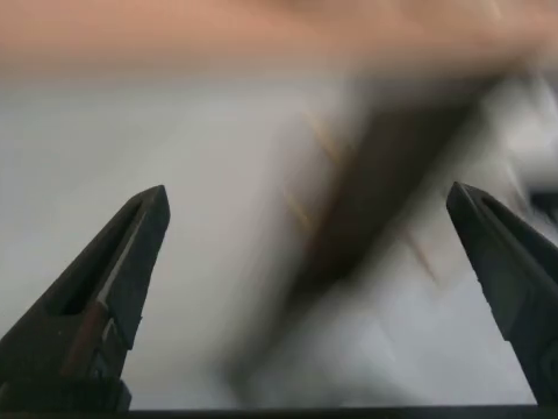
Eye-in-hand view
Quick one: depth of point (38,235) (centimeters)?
22.4 cm.
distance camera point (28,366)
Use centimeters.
6.8 cm.
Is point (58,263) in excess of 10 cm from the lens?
Yes.
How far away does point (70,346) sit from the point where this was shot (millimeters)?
72 mm.
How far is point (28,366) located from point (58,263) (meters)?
0.201 m.
